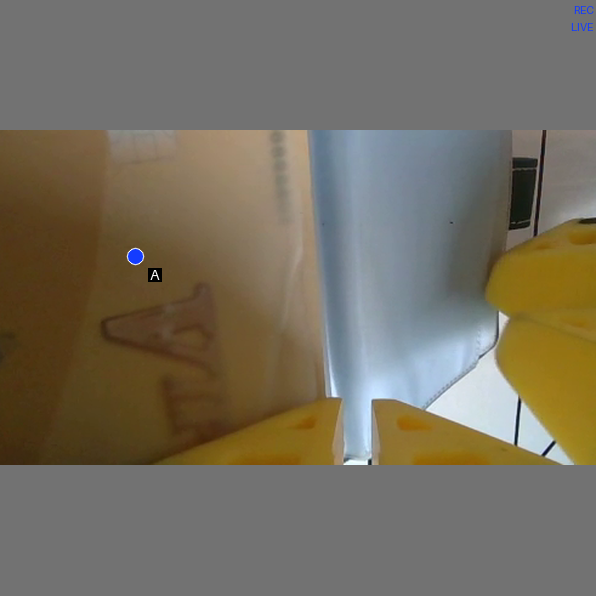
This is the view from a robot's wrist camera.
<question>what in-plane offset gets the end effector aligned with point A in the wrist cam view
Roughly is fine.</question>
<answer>3 cm left; 4 cm up</answer>
